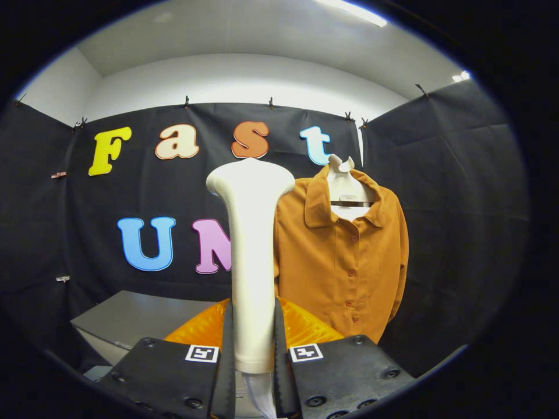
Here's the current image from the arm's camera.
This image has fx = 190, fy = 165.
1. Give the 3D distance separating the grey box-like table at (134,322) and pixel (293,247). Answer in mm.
about 499 millimetres
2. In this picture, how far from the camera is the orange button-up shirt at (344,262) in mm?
about 420 millimetres
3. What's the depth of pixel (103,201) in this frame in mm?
about 688 millimetres
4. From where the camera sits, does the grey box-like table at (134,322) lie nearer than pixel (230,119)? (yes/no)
yes
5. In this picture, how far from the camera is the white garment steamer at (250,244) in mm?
about 130 millimetres
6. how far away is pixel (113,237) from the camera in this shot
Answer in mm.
about 698 millimetres
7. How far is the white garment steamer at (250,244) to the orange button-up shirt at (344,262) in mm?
about 358 millimetres
